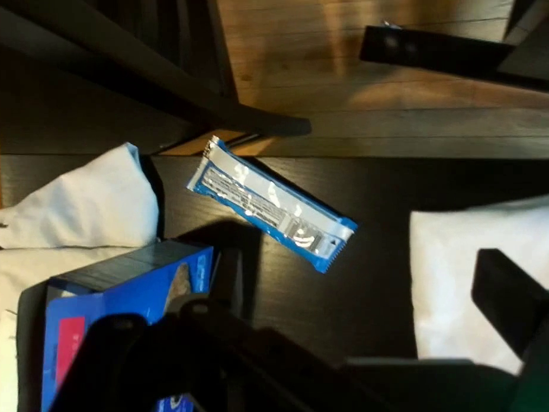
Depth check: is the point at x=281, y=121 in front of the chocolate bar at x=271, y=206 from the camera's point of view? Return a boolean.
false
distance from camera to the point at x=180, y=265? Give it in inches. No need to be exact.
13 in from the camera.
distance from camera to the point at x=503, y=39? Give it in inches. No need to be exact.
It's 38 in away.
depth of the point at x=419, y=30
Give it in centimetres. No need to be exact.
It's about 102 cm away.
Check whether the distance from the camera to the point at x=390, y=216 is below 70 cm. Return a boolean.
true
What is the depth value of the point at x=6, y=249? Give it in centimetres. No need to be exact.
Its depth is about 43 cm.
